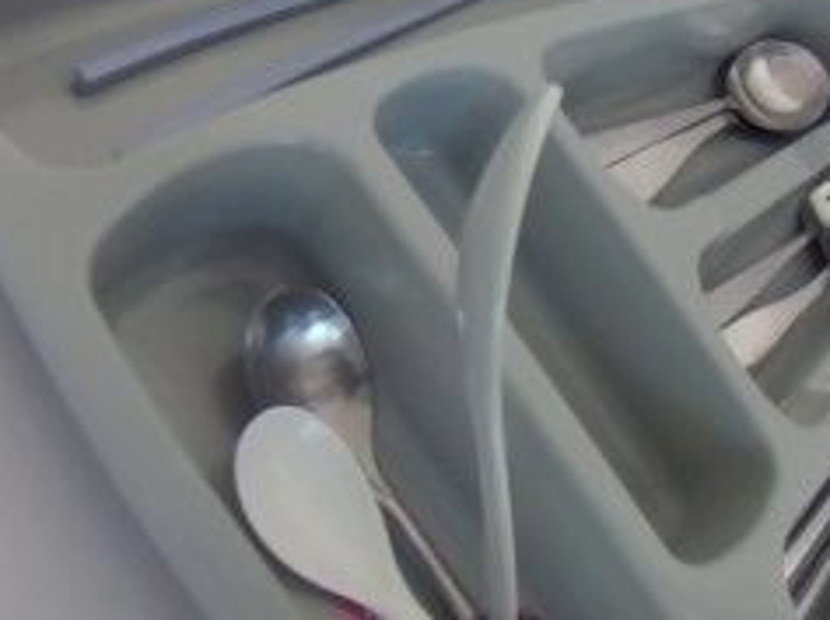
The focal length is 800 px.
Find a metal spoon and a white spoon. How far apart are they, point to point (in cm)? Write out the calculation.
Metal spoon: at (302, 355), depth ~ 15.8 cm
White spoon: at (316, 509), depth ~ 15.5 cm
Gap across the image ~ 3.1 cm
Depth gap = 15.8 - 15.5 = 0.3 cm
Straight-line distance = sqrt(gap across the image**2 + depth gap**2) = sqrt(3.1**2 + 0.3**2) = 3.1 cm
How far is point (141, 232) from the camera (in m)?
0.14
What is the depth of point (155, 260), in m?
0.15
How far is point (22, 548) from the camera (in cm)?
13.1
